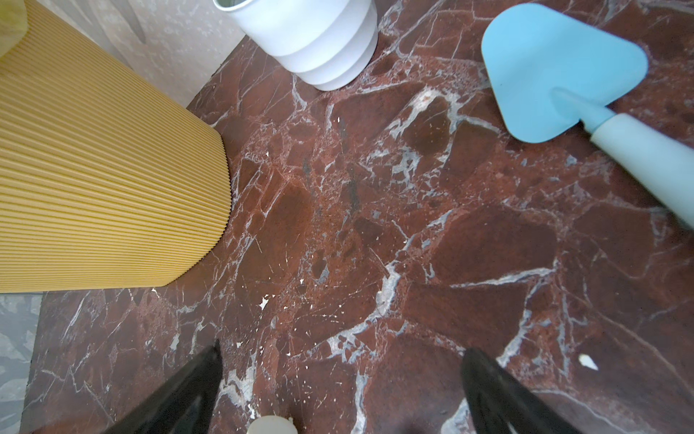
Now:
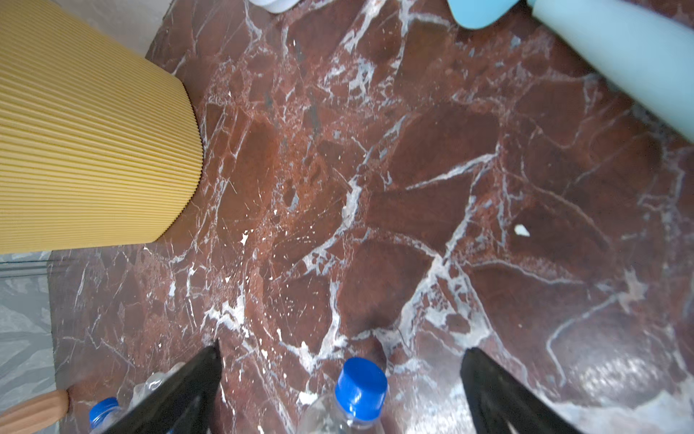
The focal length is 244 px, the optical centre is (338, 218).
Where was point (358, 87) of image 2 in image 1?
[401, 172]
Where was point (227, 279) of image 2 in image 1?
[238, 344]
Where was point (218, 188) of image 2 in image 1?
[242, 244]
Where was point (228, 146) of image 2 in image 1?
[259, 203]
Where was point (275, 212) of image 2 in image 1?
[302, 281]
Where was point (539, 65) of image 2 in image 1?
[598, 188]
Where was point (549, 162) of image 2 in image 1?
[617, 291]
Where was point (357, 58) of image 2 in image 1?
[402, 145]
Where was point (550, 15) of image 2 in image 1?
[611, 144]
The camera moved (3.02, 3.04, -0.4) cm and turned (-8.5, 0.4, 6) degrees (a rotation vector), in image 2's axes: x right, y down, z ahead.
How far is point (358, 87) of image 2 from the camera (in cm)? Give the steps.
In image 1: (401, 172)
Lens distortion: small, but non-square pixels can throw off triangulation
Estimated depth ≈ 20.5 cm
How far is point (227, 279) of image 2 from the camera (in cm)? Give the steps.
In image 1: (238, 344)
Lens distortion: small, but non-square pixels can throw off triangulation
Estimated depth ≈ 27.5 cm
